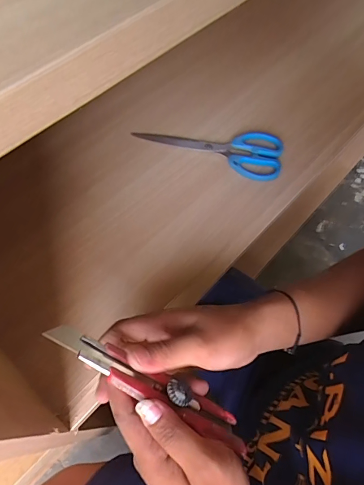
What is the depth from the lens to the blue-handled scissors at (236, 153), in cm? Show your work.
Opposite edges: (135, 137), (278, 137)
Real span parallel to the image plane ~ 19.9 cm
Apparent span = 278 - 135 = 143 px
Focal length ~ 350 px
Depth = focal length * real span / apparent span = 350 * 19.9 / 143 = 48.7 cm
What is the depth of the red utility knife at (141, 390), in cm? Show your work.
Opposite edges: (42, 333), (242, 441)
Real span parallel to the image plane ~ 17.2 cm
Apparent span = sqrt((242 - 42)**2 + (441 - 333)**2) = 227 px
Depth = focal length * real span / apparent span = 350 * 17.2 / 227 = 26.5 cm
